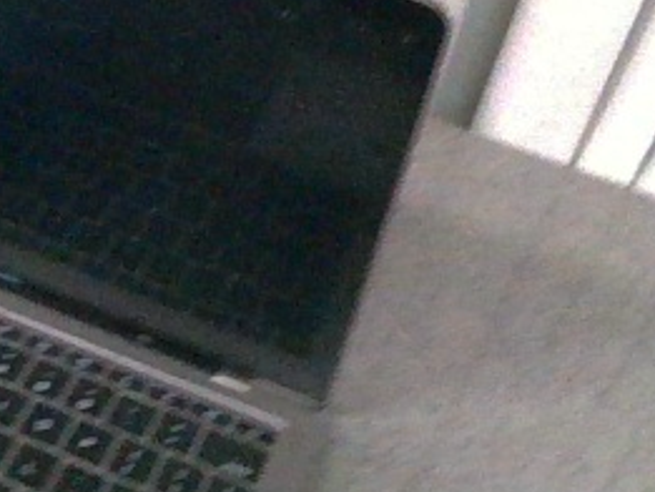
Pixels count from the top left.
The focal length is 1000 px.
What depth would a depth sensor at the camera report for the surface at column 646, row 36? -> Roughly 52.0 centimetres
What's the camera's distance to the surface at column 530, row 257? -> Roughly 52.5 centimetres
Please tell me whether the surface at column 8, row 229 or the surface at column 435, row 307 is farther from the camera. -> The surface at column 435, row 307
